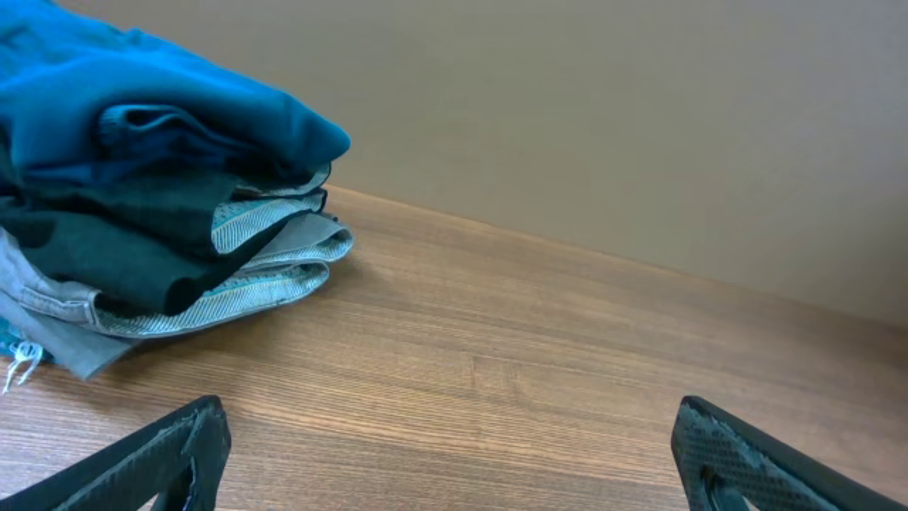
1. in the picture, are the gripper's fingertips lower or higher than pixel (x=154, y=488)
Higher.
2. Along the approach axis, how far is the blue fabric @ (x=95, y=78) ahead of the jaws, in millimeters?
178 millimeters.
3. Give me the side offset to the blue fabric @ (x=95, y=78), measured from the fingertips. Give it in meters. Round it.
Left: 0.18 meters.
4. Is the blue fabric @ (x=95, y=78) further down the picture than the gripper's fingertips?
No.
